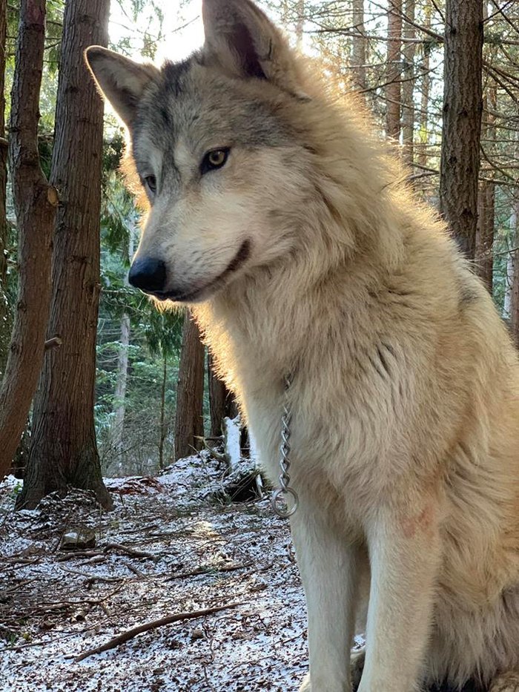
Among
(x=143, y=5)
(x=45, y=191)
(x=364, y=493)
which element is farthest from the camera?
(x=143, y=5)

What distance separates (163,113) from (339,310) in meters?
1.04

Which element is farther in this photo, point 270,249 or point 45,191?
point 45,191

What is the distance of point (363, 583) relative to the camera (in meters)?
2.69

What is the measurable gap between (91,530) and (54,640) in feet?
8.07

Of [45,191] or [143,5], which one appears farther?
[143,5]

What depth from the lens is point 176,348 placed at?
54.9 ft

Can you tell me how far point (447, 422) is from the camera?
2.27m

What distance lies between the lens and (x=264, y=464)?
103 inches

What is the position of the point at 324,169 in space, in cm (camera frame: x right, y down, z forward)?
(24, -65, 238)

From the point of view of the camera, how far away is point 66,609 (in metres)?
4.21

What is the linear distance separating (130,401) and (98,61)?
1087 inches

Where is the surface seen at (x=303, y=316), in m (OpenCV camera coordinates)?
(0.16, -0.11, 2.39)

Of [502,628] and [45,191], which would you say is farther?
[45,191]

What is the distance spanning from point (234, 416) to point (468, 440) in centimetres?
960

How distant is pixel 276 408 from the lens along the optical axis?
2449 mm

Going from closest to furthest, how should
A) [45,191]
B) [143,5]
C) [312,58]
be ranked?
1. [312,58]
2. [45,191]
3. [143,5]

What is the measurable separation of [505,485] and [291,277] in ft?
3.75

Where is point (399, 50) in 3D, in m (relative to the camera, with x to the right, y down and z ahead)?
(2.23, -4.72, 10.38)

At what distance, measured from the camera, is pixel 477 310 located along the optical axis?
253cm

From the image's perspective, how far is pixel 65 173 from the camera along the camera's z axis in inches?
291

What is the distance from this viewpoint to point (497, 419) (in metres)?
2.51

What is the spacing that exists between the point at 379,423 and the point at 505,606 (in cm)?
95
